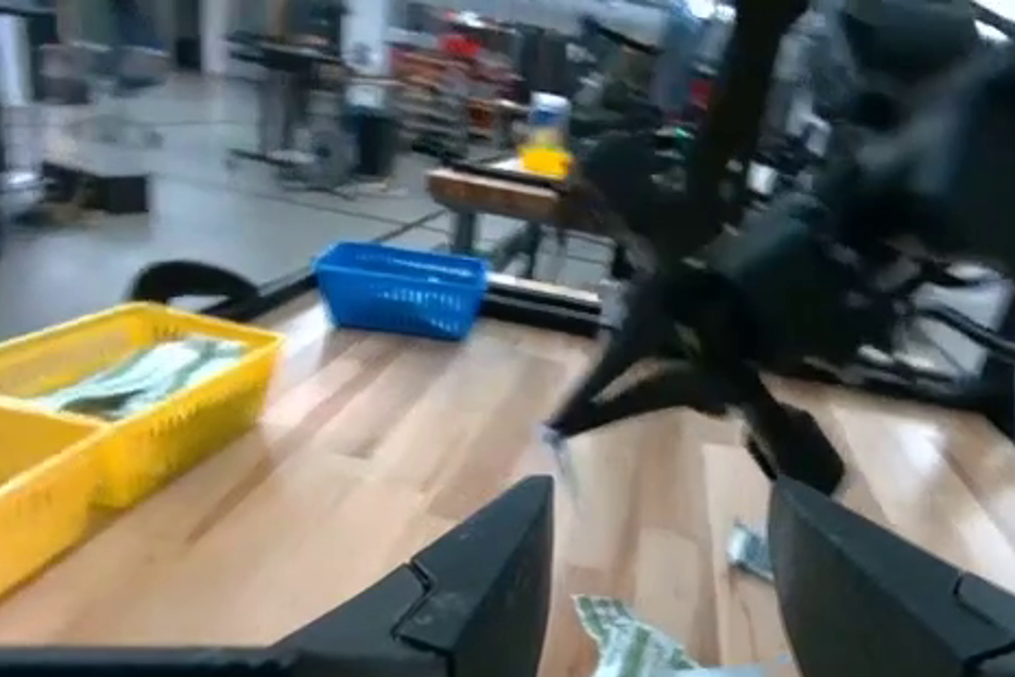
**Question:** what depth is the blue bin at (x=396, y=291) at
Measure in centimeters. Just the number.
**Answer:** 65.4

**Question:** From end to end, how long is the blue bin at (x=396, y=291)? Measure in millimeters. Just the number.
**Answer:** 147

